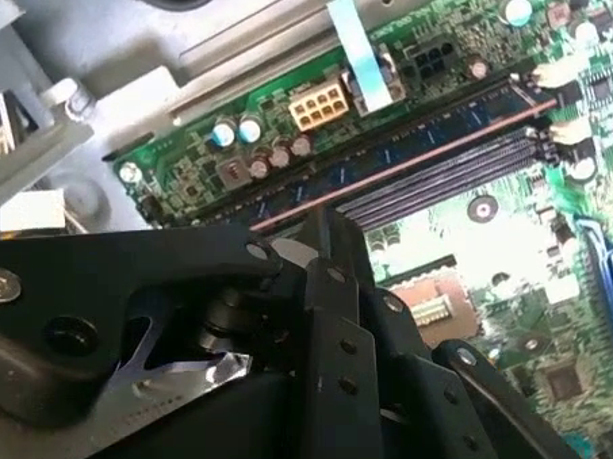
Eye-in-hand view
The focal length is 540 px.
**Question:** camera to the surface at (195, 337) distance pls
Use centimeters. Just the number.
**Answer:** 10.5

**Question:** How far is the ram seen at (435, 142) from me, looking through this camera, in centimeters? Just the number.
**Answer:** 16.6

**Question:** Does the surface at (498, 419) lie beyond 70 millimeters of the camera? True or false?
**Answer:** True

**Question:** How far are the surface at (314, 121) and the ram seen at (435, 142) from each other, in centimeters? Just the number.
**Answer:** 4.3

